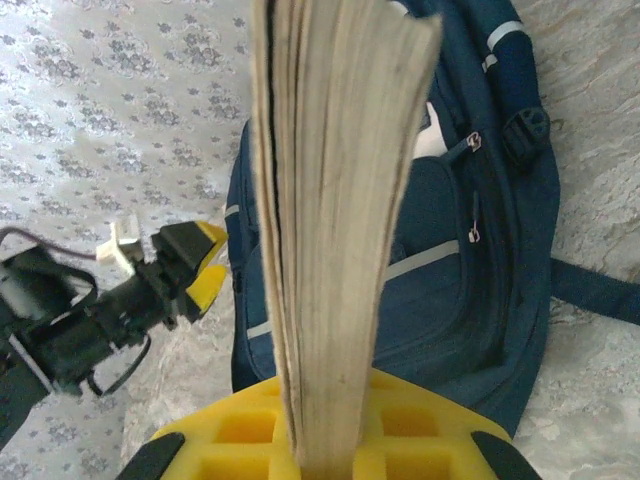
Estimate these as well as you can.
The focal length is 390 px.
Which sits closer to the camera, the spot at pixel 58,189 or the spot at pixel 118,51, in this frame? The spot at pixel 118,51
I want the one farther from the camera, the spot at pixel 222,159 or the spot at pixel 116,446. The spot at pixel 116,446
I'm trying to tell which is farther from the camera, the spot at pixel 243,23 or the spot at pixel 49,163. The spot at pixel 49,163
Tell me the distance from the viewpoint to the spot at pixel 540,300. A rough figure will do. Around 244 millimeters
